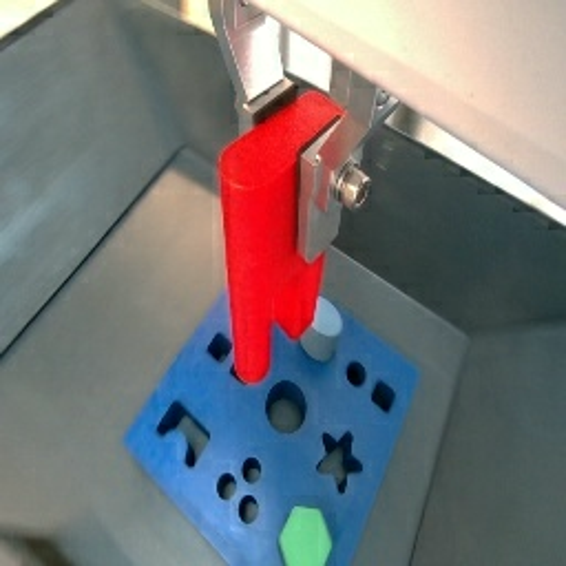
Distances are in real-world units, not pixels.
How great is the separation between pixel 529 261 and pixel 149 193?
1.674ft

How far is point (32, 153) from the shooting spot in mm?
447

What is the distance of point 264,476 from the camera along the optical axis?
33.5cm

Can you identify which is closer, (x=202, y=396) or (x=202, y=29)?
(x=202, y=396)

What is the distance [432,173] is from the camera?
1.283 ft

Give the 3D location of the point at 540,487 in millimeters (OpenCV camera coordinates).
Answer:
(238, 139, 309)

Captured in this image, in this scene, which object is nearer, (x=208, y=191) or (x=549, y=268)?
(x=549, y=268)

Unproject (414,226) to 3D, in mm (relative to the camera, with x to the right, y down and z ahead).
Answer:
(172, -53, 430)

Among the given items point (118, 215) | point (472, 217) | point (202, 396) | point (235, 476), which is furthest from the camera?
point (118, 215)

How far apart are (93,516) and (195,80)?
43.9 cm

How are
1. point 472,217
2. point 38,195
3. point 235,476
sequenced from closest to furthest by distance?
point 235,476
point 472,217
point 38,195

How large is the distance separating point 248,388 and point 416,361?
221 millimetres

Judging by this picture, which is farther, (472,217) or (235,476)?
(472,217)

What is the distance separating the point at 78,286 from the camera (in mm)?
468

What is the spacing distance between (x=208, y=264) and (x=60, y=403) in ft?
0.725

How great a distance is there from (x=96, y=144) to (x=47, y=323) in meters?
0.200

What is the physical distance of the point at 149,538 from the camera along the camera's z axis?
0.355 metres

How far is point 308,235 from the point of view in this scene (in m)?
0.137

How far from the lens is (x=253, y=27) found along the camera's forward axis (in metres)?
0.120

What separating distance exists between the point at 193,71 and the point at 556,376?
0.529 m

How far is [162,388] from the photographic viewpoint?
367 mm

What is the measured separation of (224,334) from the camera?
15.48 inches

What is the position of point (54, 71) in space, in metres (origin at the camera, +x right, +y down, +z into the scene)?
(-0.302, -0.215, 0.464)
